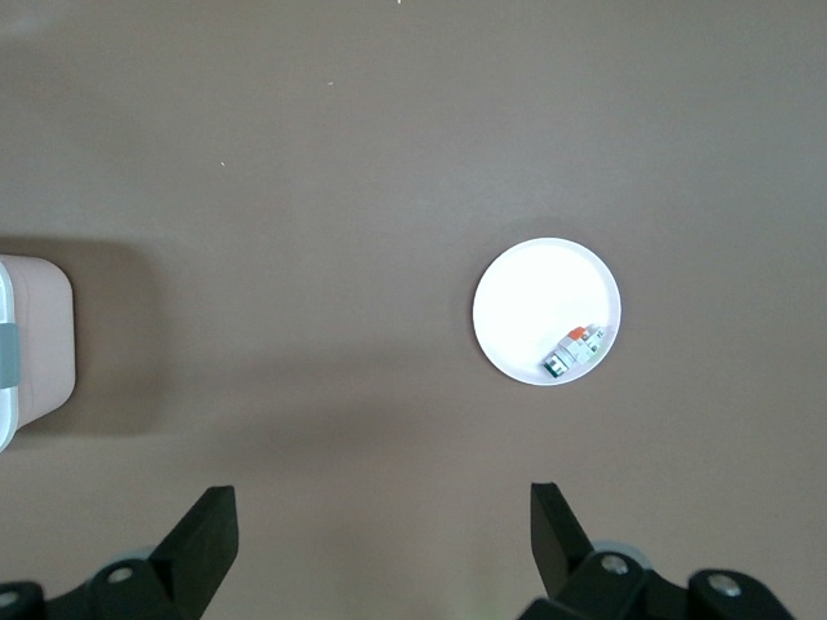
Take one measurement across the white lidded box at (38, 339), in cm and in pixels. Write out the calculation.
Physical size ≈ 18.7 cm
Opposite edges: (38, 258), (38, 417)
Apparent size = 417 − 258 = 159 px
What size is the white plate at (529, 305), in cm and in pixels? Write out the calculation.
Physical size ≈ 18.6 cm
Opposite edges: (472, 311), (620, 311)
Apparent size = 620 − 472 = 148 px
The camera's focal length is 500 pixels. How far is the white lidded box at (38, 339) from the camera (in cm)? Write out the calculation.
Depth = focal length × physical size / apparent size = 500 × 18.7 / 159 = 58.8 cm
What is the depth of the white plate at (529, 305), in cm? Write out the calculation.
Depth = focal length × physical size / apparent size = 500 × 18.6 / 148 = 62.8 cm
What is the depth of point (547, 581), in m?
0.132
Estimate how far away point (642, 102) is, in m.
0.614
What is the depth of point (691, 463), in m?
0.657
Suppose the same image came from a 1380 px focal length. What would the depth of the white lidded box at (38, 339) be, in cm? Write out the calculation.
Depth = focal length × physical size / apparent size = 1380 × 18.7 / 159 = 162.3 cm
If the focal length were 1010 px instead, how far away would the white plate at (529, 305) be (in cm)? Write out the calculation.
Depth = focal length × physical size / apparent size = 1010 × 18.6 / 148 = 126.9 cm
